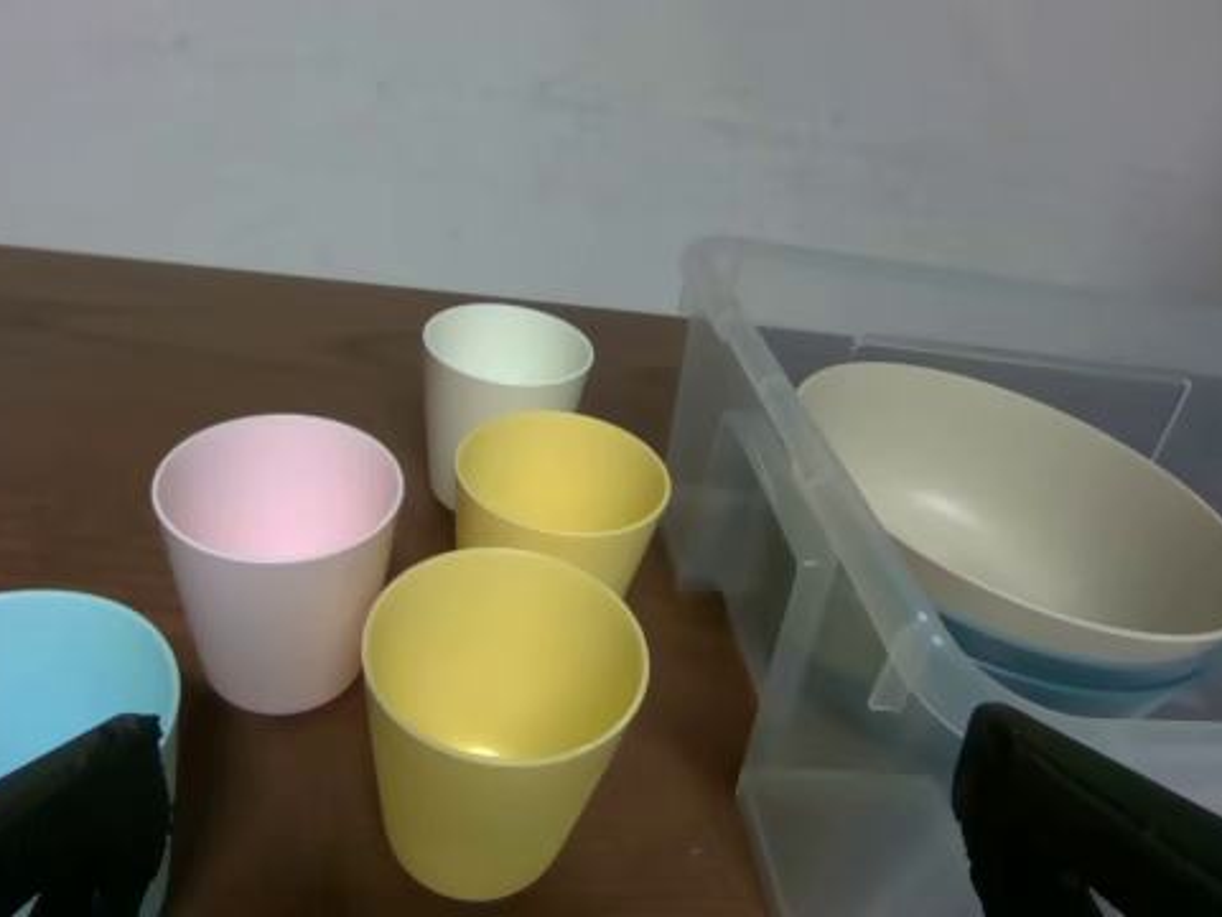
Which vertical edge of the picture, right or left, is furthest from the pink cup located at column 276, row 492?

right

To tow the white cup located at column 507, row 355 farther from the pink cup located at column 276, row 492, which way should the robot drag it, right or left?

right

